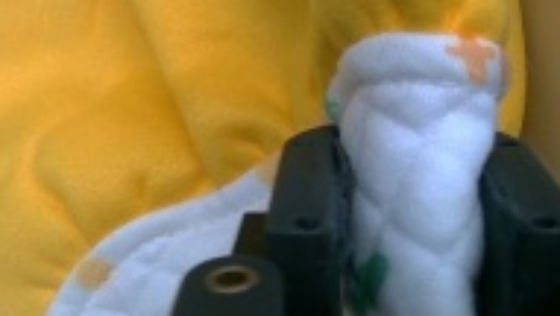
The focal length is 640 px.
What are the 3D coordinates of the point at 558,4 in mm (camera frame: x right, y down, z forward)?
(58, -32, 127)

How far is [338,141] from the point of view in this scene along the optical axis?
9.7cm

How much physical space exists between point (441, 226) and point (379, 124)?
0.02 meters

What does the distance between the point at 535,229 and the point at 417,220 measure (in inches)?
0.66

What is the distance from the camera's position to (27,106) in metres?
0.15

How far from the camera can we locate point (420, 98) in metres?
0.09

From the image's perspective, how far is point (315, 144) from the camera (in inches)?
3.79

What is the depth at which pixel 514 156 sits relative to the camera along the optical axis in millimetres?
87

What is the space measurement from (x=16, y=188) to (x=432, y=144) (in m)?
0.10

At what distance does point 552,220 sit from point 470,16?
33 millimetres

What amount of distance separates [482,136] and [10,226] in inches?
3.96

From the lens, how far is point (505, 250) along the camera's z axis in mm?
76

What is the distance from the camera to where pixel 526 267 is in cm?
7.2

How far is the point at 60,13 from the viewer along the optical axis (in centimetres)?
15.3

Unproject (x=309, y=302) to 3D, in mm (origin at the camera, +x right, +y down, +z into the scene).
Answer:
(4, 17, 76)

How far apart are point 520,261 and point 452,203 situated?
0.01 metres

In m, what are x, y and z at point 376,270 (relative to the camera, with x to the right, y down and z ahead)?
(0.013, 0.015, 0.086)

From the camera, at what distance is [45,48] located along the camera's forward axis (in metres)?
0.15
